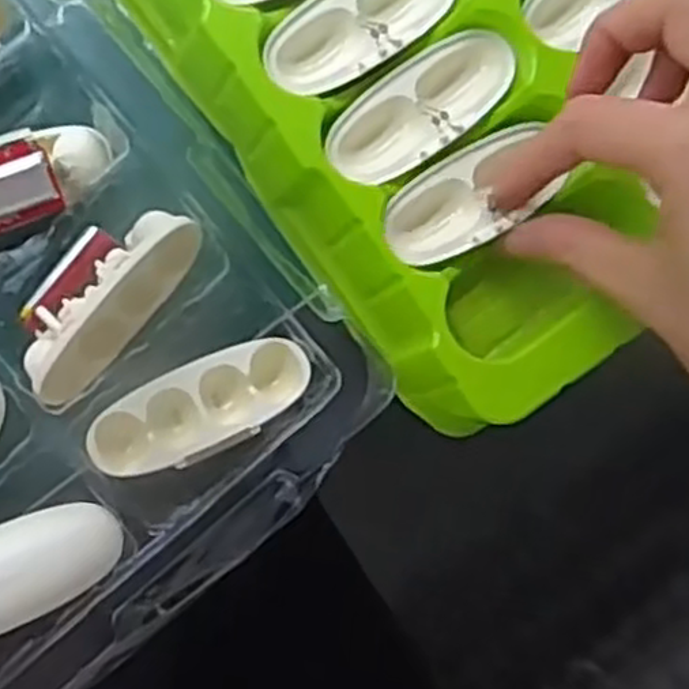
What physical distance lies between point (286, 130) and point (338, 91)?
2.6 centimetres

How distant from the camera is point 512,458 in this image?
44.28 inches

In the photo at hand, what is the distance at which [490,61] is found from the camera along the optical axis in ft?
1.007

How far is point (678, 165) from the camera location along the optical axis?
0.797ft

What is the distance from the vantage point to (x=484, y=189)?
0.296 m

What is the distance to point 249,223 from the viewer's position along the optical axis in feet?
0.923

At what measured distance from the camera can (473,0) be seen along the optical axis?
29.8 cm

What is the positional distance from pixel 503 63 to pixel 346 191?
71 mm

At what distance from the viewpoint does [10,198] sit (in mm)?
254

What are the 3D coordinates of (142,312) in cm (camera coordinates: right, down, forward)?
(-6.0, -0.9, 26.9)

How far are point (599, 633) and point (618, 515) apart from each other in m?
0.173

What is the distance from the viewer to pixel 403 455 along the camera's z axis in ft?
3.822

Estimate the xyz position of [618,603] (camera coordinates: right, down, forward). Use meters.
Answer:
(0.259, 0.253, 0.949)

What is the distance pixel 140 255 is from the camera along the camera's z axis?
0.255 m

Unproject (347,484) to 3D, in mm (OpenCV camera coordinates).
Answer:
(0, 174, 1170)
